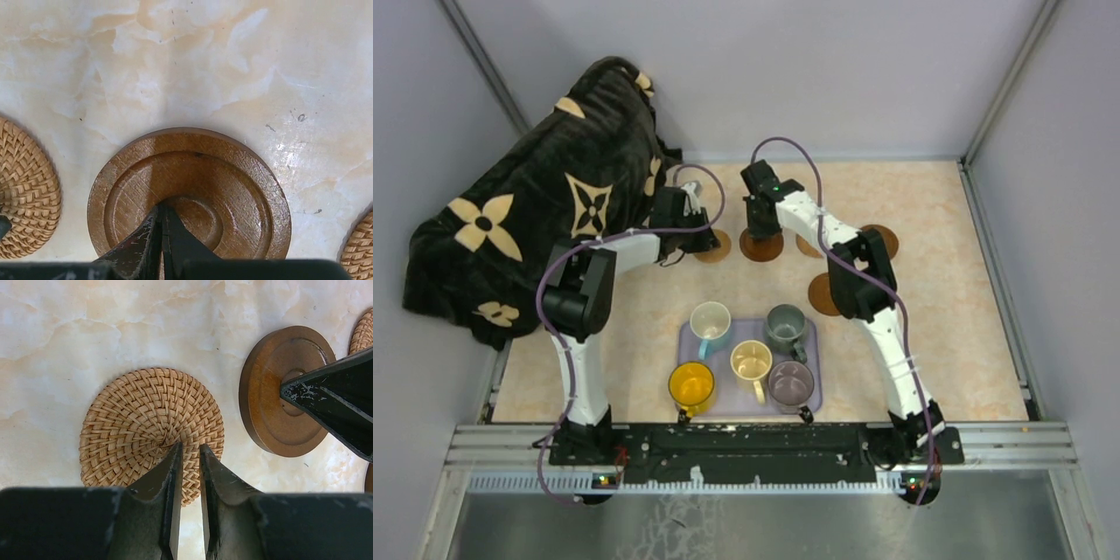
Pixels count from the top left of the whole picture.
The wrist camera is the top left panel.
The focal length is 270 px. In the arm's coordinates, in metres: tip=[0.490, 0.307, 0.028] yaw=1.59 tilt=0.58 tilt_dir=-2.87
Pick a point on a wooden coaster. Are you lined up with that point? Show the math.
Wooden coaster: pixel (224, 181)
Spot straight below the gripper: (164, 202)
Offset right in the picture ~ 0.032 m
Offset up in the picture ~ 0.018 m
Picture right, in the arm's axes = (cos(yaw), sin(yaw)) = (cos(1.59), sin(1.59)) = (-0.019, 1.000)
Picture up, in the arm's axes = (-sin(yaw), cos(yaw)) = (-1.000, -0.019)
Move = offset right * picture right + offset up * picture up = 0.032 * (-0.019, 1.000) + 0.018 * (-1.000, -0.019) = (-0.019, 0.032) m
Target = tip + move = (0.490, 0.307) + (-0.019, 0.032) = (0.471, 0.339) m
Length of the move = sqrt((-0.019)**2 + 0.032**2) = 0.037 m
Lined up (within 0.02 m)? 0.037 >= 0.02, so no
